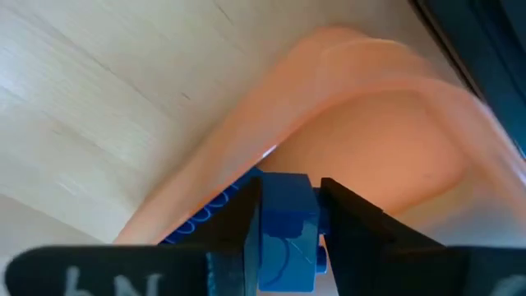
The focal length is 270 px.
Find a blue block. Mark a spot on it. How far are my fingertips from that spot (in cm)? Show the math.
Where the fingertips would meet: at (287, 193), depth ≈ 10.9 cm
Blue block: at (289, 201), depth ≈ 8.8 cm
Forward = object depth − fingertip depth = 8.8 − 10.9 = -2.1 cm
Right of the fingertips ≈ -0.1 cm
Down from the fingertips ≈ -0.1 cm
Distance = √(forward² + right² + down²) = √((-2.1)² + (-0.1)² + (-0.1)²) = 2.1 cm
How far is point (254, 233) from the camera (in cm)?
7.8
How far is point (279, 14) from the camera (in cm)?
9.5
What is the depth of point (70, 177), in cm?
15.6
